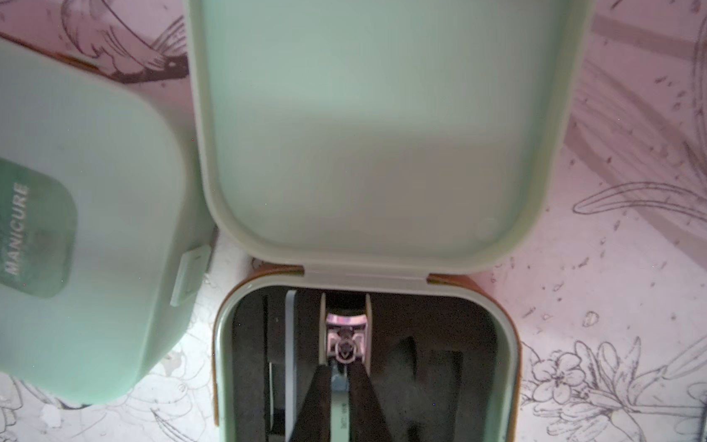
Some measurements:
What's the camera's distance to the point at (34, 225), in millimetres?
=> 88 millimetres
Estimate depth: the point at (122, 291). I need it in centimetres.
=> 9.1 centimetres
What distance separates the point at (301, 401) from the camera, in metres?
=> 0.104 metres
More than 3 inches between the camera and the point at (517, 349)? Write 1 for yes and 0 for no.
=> 1
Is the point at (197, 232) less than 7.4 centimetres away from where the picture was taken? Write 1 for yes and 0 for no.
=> 0
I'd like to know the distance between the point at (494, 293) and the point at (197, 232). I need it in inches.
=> 4.6 inches
